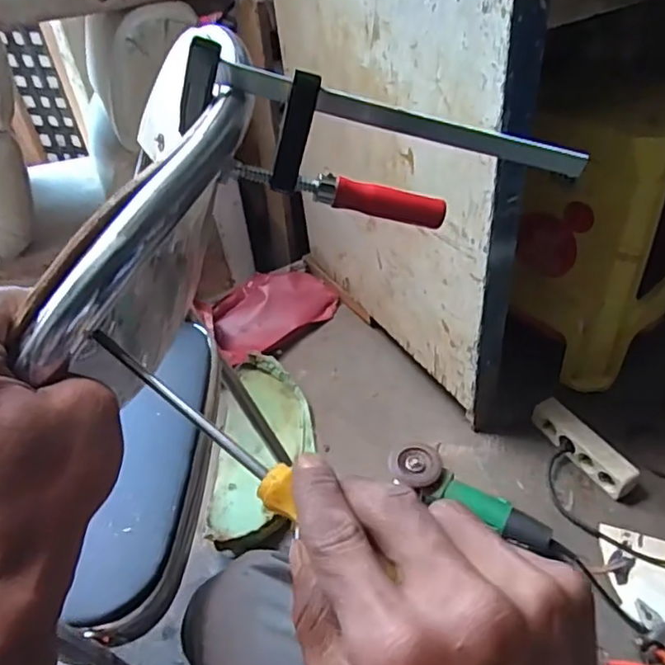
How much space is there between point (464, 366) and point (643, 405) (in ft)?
1.242

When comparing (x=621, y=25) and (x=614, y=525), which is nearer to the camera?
(x=614, y=525)

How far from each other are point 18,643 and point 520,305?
101.6 centimetres

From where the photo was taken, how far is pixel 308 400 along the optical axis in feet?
3.794

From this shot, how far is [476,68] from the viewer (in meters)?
0.716

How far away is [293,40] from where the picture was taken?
1.099 metres

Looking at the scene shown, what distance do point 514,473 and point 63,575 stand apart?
0.901m

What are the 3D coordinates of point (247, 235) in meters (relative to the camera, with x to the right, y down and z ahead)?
(-0.220, -0.250, 1.549)

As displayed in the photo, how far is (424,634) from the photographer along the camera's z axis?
0.169 meters

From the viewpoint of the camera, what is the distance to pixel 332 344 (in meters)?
1.259

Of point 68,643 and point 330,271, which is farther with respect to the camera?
point 330,271

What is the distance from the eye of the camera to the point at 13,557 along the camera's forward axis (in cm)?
22.0

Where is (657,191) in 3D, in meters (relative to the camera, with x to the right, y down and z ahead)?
(0.485, -0.211, 0.894)

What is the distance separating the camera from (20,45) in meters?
1.921

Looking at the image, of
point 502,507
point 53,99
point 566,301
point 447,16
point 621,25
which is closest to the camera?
point 447,16

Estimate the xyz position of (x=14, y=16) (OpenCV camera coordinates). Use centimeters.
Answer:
(-58.7, -58.3, 112.1)

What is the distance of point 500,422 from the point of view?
1078 mm

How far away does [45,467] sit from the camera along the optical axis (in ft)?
0.747

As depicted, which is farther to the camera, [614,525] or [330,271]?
[330,271]

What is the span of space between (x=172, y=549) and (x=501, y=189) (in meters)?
0.574

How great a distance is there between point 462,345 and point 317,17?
0.587m

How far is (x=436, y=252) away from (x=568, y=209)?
0.808ft

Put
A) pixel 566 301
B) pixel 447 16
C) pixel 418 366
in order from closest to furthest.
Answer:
pixel 447 16, pixel 566 301, pixel 418 366
